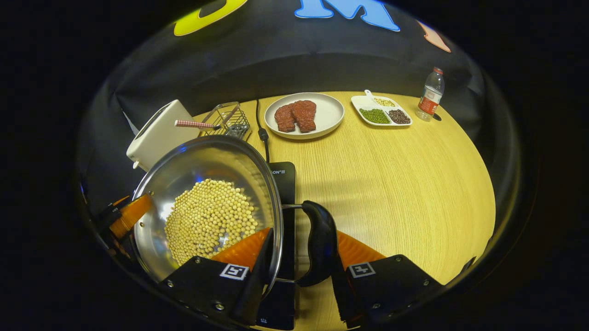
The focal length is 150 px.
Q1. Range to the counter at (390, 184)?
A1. roughly 23.1cm

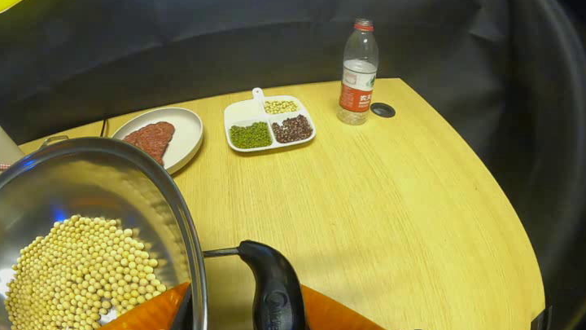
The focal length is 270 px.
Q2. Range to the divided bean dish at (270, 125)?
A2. roughly 47.3cm

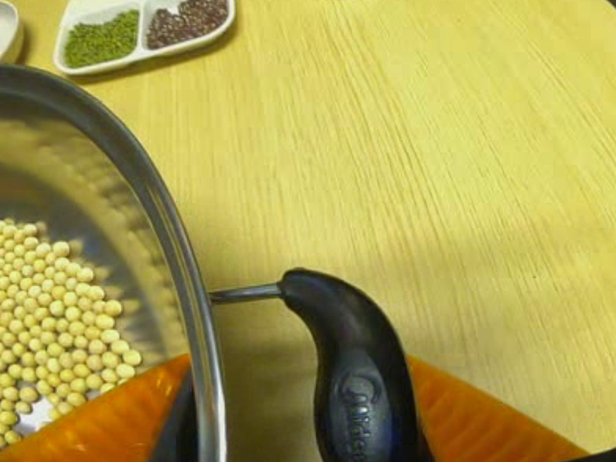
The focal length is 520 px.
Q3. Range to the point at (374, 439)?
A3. roughly 10.4cm

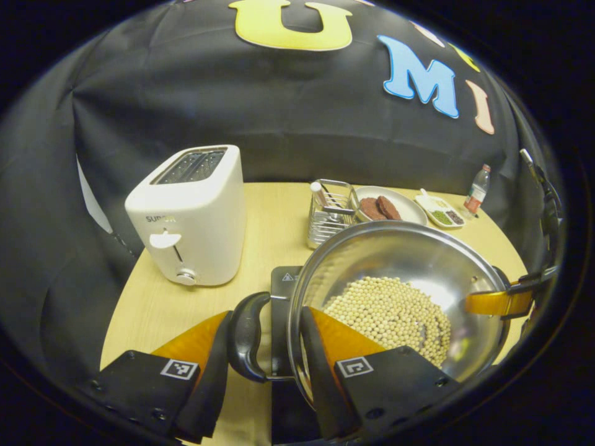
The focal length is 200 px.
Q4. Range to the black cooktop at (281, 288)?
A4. roughly 23.8cm

